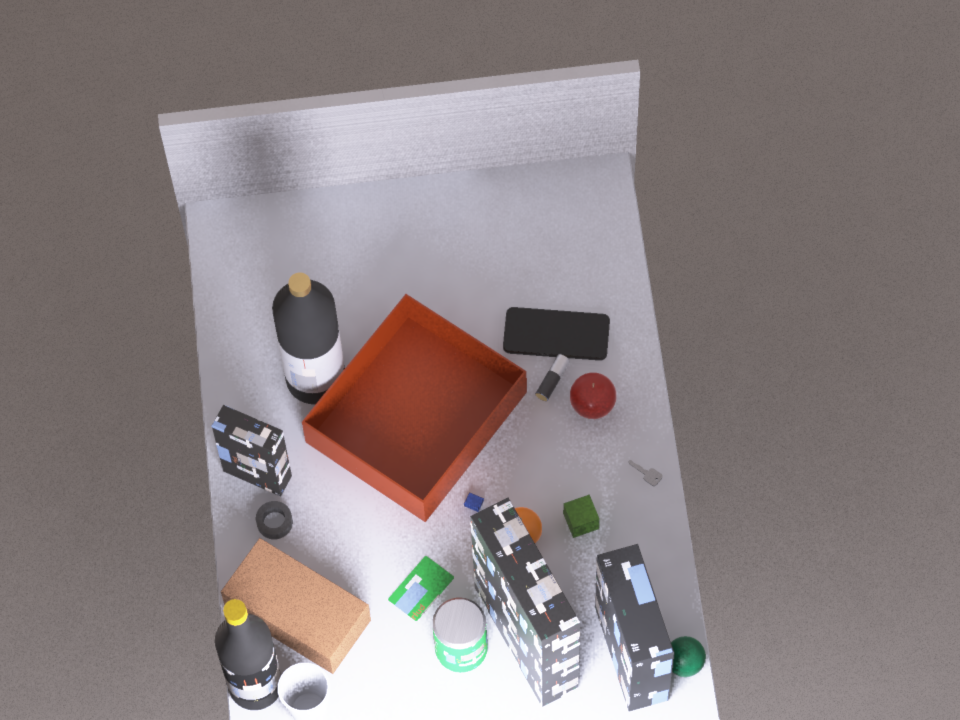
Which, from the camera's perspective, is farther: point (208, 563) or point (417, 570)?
point (208, 563)

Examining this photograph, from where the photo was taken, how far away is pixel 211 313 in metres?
4.404

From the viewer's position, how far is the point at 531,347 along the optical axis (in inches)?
171.66

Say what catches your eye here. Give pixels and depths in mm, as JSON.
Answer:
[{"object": "block", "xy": [581, 516], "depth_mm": 4212}, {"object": "phone", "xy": [556, 333], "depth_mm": 4369}]

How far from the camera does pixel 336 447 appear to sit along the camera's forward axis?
4238 mm

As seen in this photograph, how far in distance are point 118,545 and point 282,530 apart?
877 mm

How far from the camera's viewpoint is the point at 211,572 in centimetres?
502.0

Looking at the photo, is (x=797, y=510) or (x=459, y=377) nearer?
(x=459, y=377)

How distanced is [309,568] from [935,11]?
6.298 feet

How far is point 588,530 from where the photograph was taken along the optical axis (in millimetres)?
4236

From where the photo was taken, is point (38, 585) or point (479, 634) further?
point (38, 585)

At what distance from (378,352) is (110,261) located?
1054 millimetres

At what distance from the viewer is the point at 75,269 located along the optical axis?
207.39 inches

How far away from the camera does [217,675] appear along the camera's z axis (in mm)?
4943

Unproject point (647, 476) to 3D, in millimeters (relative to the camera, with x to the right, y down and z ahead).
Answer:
(240, 167, 4275)

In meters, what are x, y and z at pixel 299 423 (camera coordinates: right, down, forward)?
(-0.262, 0.092, 4.326)

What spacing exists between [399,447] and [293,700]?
0.410m

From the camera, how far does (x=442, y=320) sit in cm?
431.4
